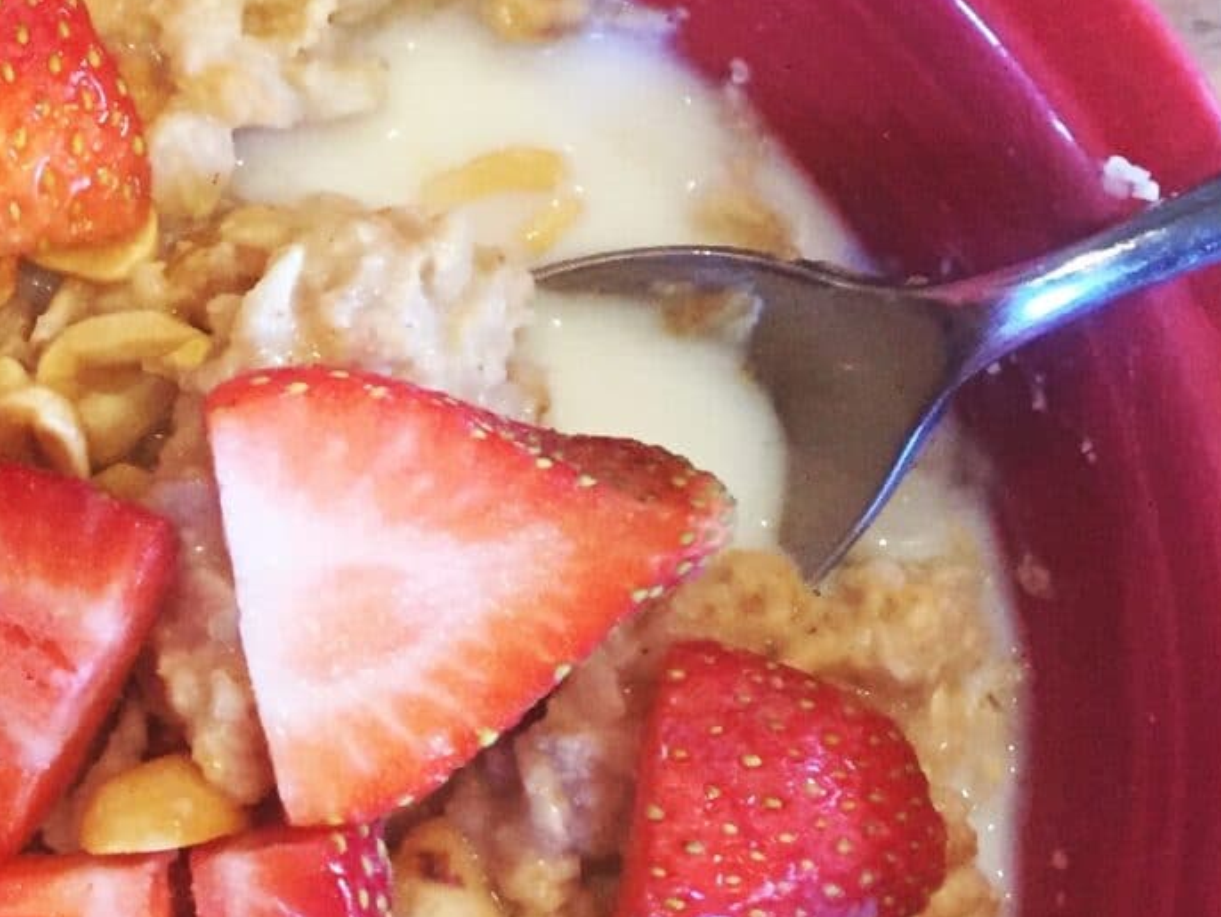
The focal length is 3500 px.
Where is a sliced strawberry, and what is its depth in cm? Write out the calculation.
Position in the image: (415, 576)
Edges: (241, 624), (695, 504)
Size in the image = sqrt((695 - 241)^2 + (624 - 504)^2) = 470 px
Real size: about 3.2 cm
Distance = focal length * real size / size in the image = 3500 * 3.2 / 470 = 23.8 cm
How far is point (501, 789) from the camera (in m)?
0.253
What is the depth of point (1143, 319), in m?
0.240
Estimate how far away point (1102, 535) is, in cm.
24.9
